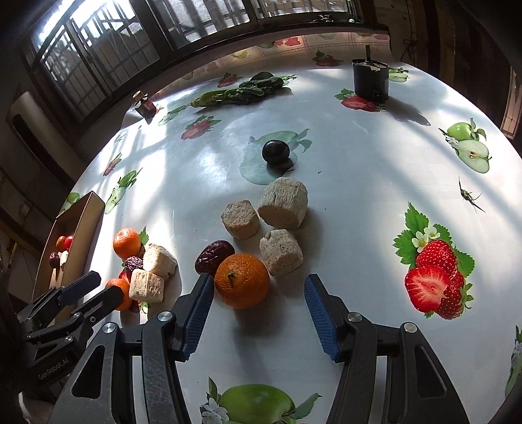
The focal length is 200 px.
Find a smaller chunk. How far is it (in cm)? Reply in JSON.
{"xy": [240, 218], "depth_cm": 15.0}
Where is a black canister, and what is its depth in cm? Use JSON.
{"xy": [370, 74], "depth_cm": 18.8}
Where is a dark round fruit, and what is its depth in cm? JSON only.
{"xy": [276, 150], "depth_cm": 18.2}
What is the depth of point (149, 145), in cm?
34.1
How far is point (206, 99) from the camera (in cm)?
33.3
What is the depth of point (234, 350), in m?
0.114
